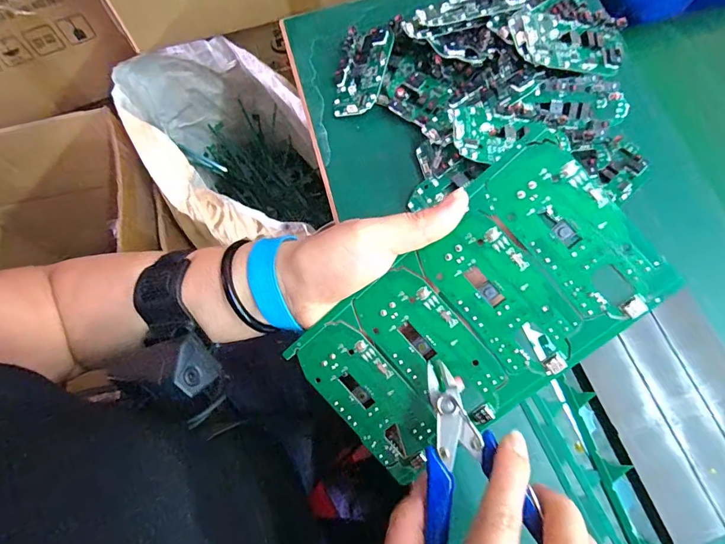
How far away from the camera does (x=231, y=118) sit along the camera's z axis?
75.0 centimetres

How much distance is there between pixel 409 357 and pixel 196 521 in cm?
22.0

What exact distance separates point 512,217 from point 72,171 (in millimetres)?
775

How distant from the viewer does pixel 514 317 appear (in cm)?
22.8

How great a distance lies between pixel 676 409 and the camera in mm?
282

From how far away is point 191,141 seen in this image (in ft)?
2.492

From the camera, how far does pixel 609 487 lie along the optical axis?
0.276m

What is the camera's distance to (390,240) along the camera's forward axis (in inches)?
8.38

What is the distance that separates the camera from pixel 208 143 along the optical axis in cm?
77.1

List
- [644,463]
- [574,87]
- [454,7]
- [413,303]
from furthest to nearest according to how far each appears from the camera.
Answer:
[454,7]
[574,87]
[644,463]
[413,303]

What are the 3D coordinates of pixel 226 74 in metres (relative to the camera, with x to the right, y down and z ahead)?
(-0.213, -0.309, 0.659)

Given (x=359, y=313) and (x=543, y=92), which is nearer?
(x=359, y=313)

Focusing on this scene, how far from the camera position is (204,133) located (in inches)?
29.79

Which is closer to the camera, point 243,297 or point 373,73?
point 243,297

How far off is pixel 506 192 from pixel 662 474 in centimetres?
21.4

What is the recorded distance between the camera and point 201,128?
0.748m

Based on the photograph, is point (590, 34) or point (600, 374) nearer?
point (600, 374)

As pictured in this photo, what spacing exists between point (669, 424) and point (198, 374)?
30.4cm

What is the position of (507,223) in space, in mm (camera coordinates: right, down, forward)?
(76, -25, 221)

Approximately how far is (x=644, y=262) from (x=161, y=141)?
0.559 m

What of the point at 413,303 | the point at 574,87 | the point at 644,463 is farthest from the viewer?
the point at 574,87

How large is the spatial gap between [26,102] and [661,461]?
918 mm

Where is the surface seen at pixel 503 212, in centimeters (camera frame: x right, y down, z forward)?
(7.4, -3.1, 22.0)
